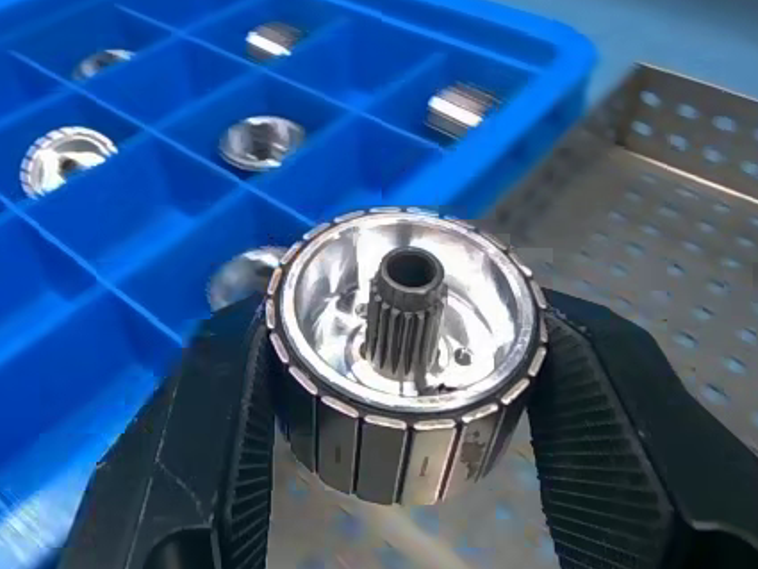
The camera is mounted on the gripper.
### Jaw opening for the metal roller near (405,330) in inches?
about 1.2 inches

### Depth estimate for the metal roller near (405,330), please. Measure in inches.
about 3.2 inches

